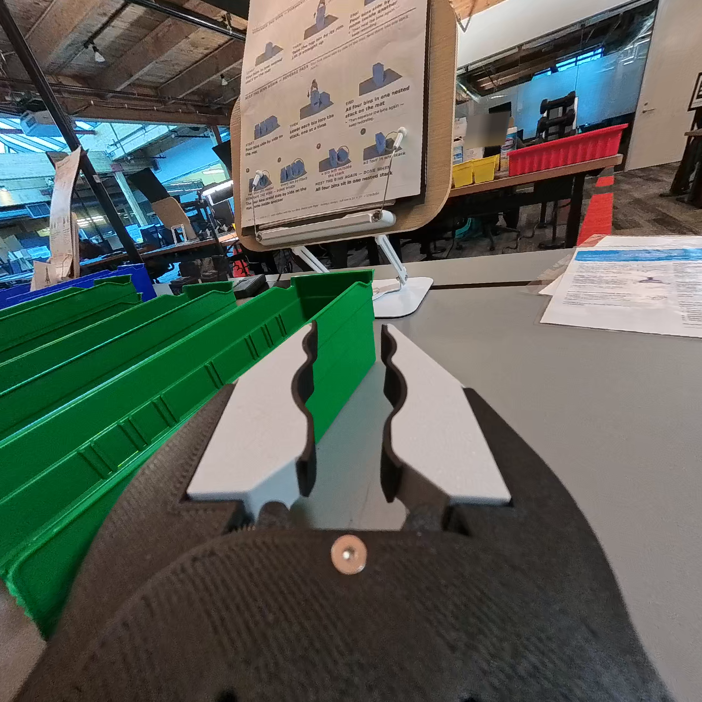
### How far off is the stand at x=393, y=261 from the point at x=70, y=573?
~0.44 m

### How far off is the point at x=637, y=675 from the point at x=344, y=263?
~2.59 m

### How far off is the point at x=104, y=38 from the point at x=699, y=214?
~7.54 m

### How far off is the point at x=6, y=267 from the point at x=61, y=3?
~3.49 m

